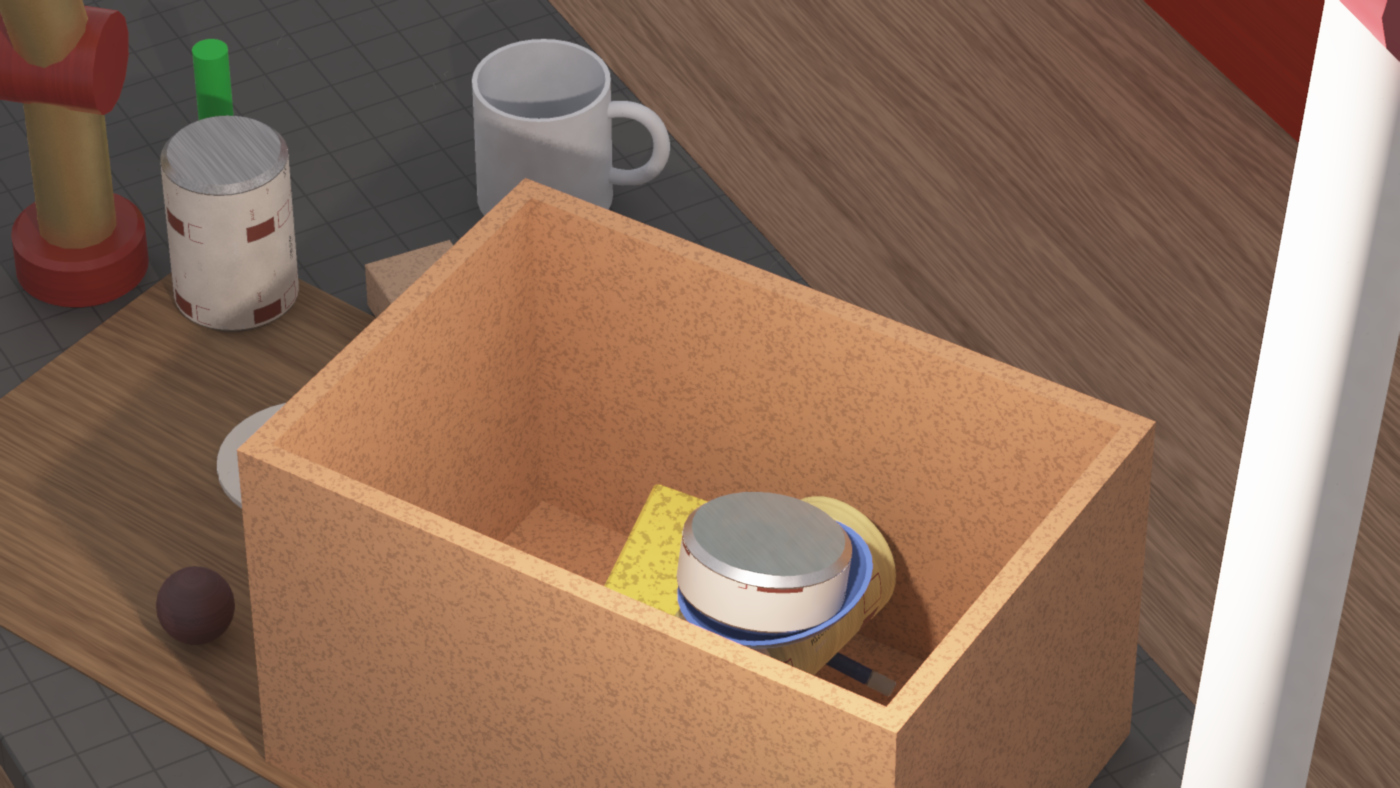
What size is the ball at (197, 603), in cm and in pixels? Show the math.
Physical size ≈ 4.1 cm
Edge pixels: (168, 633), (222, 578)
Size in the image = √((222 - 168)² + (633 - 578)²) = 77 px
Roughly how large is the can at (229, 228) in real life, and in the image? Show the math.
Physical size ≈ 12.7 cm
Edge pixels: (221, 116), (238, 331)
Size in the image = √((238 - 221)² + (331 - 116)²) = 216 px
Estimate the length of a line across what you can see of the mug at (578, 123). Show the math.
Physical size ≈ 11.3 cm
Edge pixels: (474, 129), (661, 120)
Size in the image = √((661 - 474)² + (129 - 120)²) = 187 px
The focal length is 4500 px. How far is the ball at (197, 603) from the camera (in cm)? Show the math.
Depth = focal length · physical size / size in the image = 4500 · 4.1 / 77 = 239.6 cm
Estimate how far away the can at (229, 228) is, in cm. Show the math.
Depth = focal length · physical size / size in the image = 4500 · 12.7 / 216 = 264.6 cm
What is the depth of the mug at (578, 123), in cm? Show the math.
Depth = focal length · physical size / size in the image = 4500 · 11.3 / 187 = 271.9 cm
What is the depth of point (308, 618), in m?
2.296
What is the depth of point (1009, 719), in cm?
222.7
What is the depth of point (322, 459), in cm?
230.2
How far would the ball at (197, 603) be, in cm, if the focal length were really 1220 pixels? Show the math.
Depth = focal length · physical size / size in the image = 1220 · 4.1 / 77 = 65.0 cm
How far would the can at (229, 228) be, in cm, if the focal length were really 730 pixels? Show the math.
Depth = focal length · physical size / size in the image = 730 · 12.7 / 216 = 42.9 cm
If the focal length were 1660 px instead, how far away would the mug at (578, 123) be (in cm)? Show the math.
Depth = focal length · physical size / size in the image = 1660 · 11.3 / 187 = 100.3 cm
